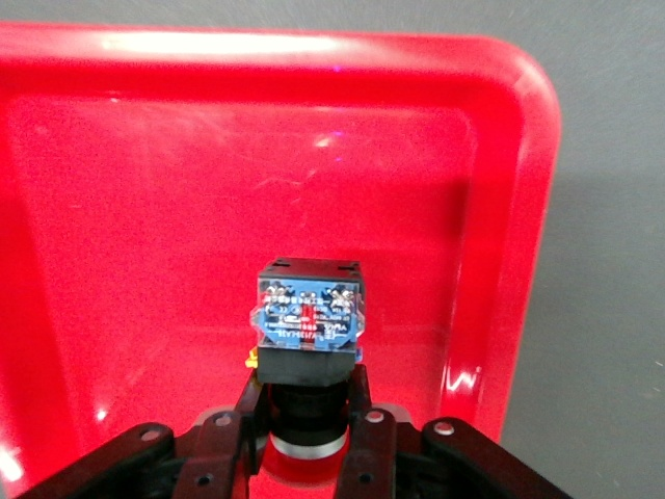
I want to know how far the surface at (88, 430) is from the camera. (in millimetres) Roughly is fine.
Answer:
240
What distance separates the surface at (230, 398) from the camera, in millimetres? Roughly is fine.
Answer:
230
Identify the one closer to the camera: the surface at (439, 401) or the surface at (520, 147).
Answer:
surface at (520, 147)
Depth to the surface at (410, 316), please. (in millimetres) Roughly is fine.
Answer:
210
